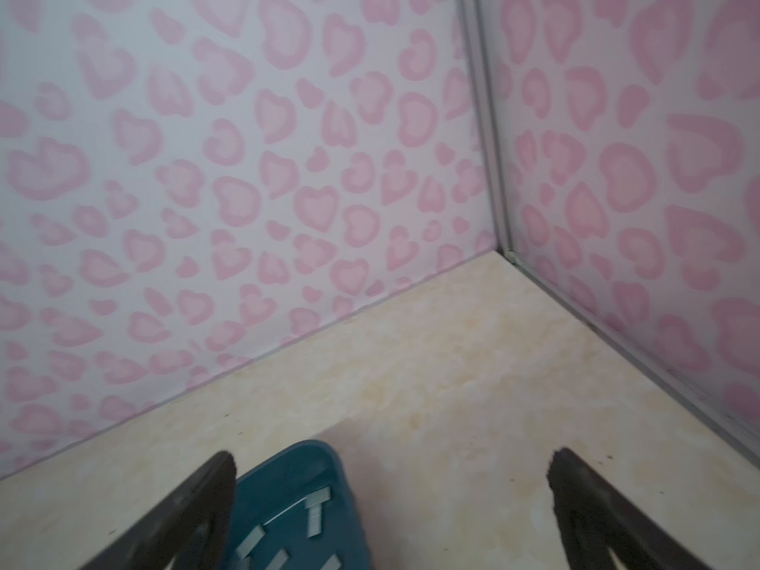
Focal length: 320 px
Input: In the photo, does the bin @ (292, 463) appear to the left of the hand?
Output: yes
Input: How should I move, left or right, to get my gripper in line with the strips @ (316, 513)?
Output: left
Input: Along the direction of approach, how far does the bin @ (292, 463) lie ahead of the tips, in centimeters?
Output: around 15.7 centimeters
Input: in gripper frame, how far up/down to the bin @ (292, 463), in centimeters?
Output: down 21.5 centimeters
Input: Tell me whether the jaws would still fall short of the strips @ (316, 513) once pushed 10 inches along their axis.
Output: no
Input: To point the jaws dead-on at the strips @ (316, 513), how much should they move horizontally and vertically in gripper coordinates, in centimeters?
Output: left 7.4 centimeters, down 25.5 centimeters
